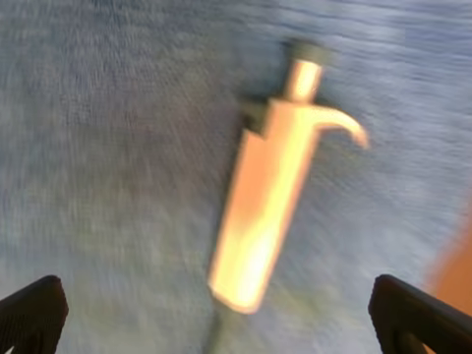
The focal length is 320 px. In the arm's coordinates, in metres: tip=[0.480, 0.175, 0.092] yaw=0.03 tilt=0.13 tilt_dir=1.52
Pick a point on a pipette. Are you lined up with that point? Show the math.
Pipette: pixel (270, 212)
Where the gripper would land: (218, 188)
Gap right in the picture ≈ 0.027 m
Gap up in the picture ≈ -0.006 m
Picture right, in the arm's axes = (cos(yaw), sin(yaw)) = (cos(0.03), sin(0.03)) = (1.000, 0.030)
Picture up, in the arm's axes = (-sin(yaw), cos(yaw)) = (-0.030, 1.000)
Move = gap right × picture right + gap up × picture up = 0.027 × (1.000, 0.030) + (-0.006) × (-0.030, 1.000) = (0.027, -0.005) m
Goal = tip + move = (0.480, 0.175) + (0.027, -0.005) = (0.507, 0.170) m
Distance to move = √(0.027² + (-0.005)²) = 0.027 m
Lined up (within 0.02 m)? 0.027 ≥ 0.02, so no
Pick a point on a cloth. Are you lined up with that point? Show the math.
Cloth: pixel (98, 147)
Where the gripper would land: (218, 188)
Gap right in the picture ≈ -0.067 m
Gap up in the picture ≈ 0.023 m
Picture right, in the arm's axes = (cos(yaw), sin(yaw)) = (cos(0.03), sin(0.03)) = (1.000, 0.030)
Picture up, in the arm's axes = (-sin(yaw), cos(yaw)) = (-0.030, 1.000)
Move = gap right × picture right + gap up × picture up = -0.067 × (1.000, 0.030) + 0.023 × (-0.030, 1.000) = (-0.068, 0.021) m
Goal = tip + move = (0.480, 0.175) + (-0.068, 0.021) = (0.412, 0.196) m
Distance to move = √((-0.068)² + 0.021²) = 0.071 m
Lined up (within 0.02 m)? 0.071 ≥ 0.02, so no
